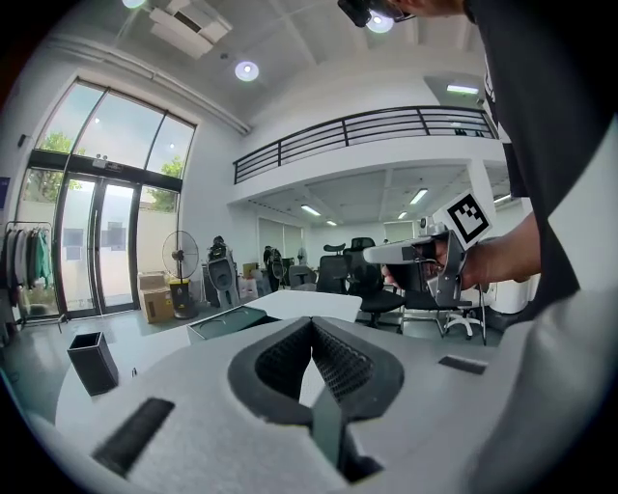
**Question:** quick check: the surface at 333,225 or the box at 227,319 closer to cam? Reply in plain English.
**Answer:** Depth-wise, of the surface at 333,225 and the box at 227,319, the nearer is the box at 227,319.

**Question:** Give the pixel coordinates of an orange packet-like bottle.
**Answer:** There isn't an orange packet-like bottle in this view.

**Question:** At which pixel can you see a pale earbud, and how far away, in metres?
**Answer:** This photo doesn't show any pale earbud.

